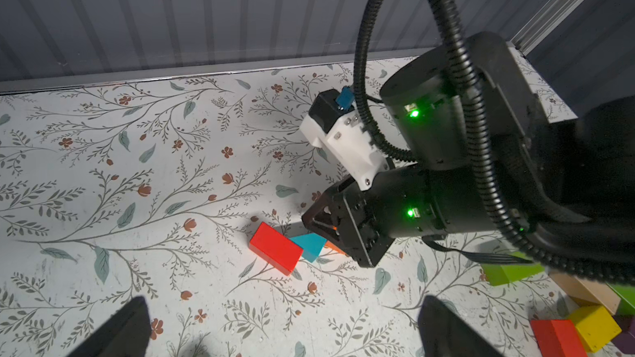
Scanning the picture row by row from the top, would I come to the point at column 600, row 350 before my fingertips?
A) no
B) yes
A

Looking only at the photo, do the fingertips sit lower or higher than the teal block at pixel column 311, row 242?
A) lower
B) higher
A

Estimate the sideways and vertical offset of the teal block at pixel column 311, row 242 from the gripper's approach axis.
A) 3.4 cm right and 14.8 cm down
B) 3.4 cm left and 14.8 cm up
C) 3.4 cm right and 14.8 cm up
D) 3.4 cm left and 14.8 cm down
A

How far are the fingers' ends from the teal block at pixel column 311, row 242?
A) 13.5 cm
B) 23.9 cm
B

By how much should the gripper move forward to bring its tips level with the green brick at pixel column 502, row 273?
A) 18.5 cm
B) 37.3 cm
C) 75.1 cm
A

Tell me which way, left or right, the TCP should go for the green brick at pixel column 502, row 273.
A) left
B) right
B

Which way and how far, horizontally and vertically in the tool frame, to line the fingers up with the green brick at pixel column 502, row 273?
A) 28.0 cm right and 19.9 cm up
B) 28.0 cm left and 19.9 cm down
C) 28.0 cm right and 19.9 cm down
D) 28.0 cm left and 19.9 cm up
C

